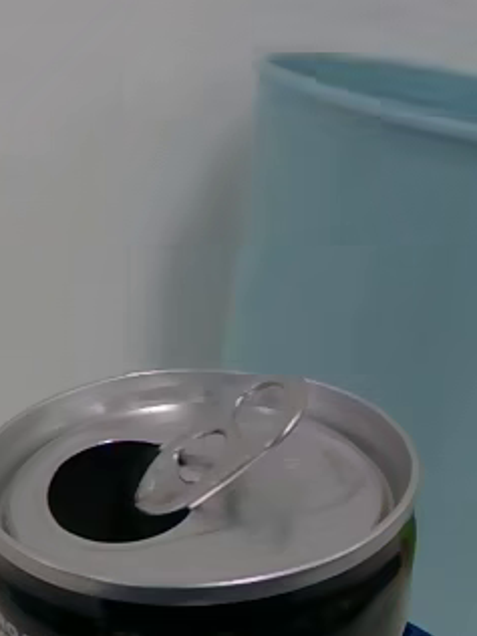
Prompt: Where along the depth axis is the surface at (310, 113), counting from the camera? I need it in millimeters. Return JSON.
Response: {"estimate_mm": 230}

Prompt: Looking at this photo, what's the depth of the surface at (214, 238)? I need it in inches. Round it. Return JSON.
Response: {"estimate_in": 14}

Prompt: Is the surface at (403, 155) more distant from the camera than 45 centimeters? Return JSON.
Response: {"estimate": false}

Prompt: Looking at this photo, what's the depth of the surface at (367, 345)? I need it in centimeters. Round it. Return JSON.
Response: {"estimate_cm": 24}

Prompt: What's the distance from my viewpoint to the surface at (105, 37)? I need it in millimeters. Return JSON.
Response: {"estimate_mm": 315}

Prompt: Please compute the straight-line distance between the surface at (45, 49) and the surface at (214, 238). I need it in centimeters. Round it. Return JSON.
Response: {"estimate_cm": 11}

